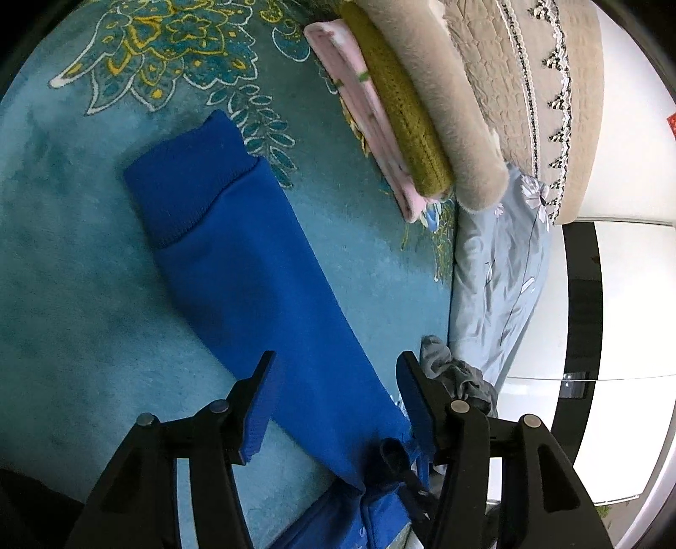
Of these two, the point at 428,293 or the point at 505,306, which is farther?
the point at 505,306

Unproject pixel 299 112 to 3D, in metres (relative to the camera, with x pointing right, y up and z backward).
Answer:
(-0.034, 0.163, -0.198)

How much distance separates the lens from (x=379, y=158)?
304mm

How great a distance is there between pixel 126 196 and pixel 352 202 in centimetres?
21.9

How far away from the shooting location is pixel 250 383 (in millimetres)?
87

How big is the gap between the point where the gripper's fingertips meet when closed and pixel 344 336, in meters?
0.10

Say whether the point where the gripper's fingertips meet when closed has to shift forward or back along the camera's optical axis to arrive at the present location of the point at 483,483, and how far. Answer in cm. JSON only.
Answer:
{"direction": "back", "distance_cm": 8.9}

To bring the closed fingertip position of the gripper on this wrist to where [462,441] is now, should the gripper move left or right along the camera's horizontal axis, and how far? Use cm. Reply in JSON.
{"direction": "right", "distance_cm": 3.5}

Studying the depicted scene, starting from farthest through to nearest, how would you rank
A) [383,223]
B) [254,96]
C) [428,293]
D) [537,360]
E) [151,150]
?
[537,360]
[428,293]
[383,223]
[254,96]
[151,150]

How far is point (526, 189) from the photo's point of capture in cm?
68.3

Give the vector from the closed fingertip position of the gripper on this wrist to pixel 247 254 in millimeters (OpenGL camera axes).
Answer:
(-53, 55, -17)

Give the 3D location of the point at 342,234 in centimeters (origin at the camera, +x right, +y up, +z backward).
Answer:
(0.5, 5.4, -25.3)

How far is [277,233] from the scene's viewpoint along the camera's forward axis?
0.538ft

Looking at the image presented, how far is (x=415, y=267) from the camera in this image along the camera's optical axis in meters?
0.40

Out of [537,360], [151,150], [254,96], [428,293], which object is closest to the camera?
[151,150]

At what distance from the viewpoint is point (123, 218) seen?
96 millimetres

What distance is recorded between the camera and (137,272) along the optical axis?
0.343 ft

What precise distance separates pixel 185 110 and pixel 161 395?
172 millimetres

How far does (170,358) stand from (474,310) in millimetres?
633

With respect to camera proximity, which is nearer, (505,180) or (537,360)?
(505,180)

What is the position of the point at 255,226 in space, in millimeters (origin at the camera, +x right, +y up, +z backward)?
(-50, 38, -150)

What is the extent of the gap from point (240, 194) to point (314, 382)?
0.15 meters

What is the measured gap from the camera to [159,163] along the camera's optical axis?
10.1 cm

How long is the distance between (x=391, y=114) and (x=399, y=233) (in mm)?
170

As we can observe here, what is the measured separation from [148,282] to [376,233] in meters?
0.25

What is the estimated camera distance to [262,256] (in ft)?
0.51

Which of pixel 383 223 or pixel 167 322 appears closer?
pixel 167 322
